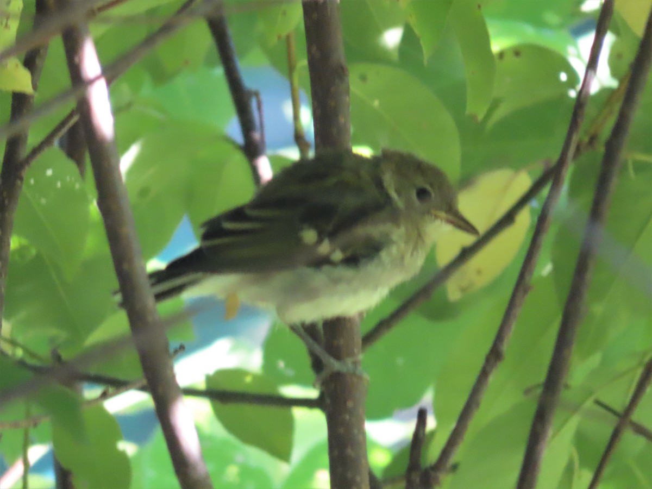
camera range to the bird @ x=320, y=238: 305 millimetres
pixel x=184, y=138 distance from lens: 317 millimetres
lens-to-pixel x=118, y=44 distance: 316 millimetres
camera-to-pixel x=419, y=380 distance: 345 millimetres
